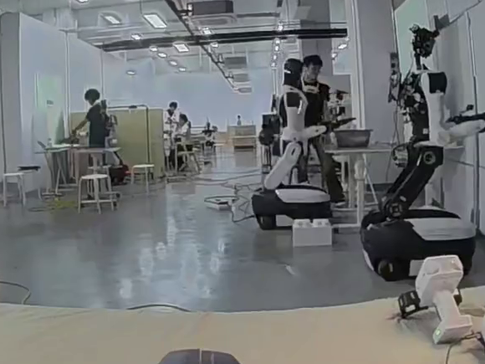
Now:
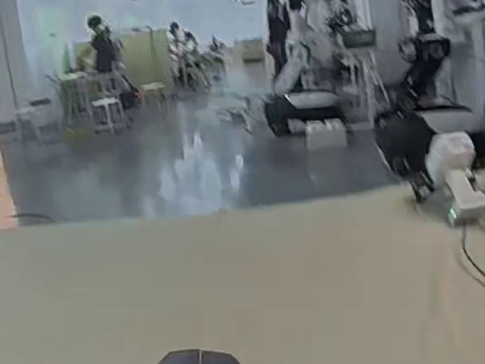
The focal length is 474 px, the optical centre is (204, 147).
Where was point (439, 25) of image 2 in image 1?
[433, 133]
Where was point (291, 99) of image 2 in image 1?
[280, 194]
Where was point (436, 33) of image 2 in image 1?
[429, 140]
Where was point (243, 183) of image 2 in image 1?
[224, 273]
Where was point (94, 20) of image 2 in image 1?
[92, 93]
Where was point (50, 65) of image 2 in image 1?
[44, 132]
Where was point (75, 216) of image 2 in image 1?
[53, 290]
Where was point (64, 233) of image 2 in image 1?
[46, 317]
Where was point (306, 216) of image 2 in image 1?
[291, 325]
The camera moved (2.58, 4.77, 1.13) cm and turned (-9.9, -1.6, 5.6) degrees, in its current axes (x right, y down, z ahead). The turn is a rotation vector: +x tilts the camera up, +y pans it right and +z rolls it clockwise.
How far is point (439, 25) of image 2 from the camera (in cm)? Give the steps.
Same point in image 1: (433, 133)
Lens distortion: too large to triangulate
Estimated depth: about 246.0 cm
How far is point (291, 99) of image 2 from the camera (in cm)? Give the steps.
Same point in image 1: (280, 194)
Lens distortion: small
Without the rotation = (280, 194) rotated by (9.9, 1.6, -5.6) degrees = (294, 104)
Parallax in y = 104 - 99 = 5 px, too small to triangulate
Estimated depth: about 416.3 cm
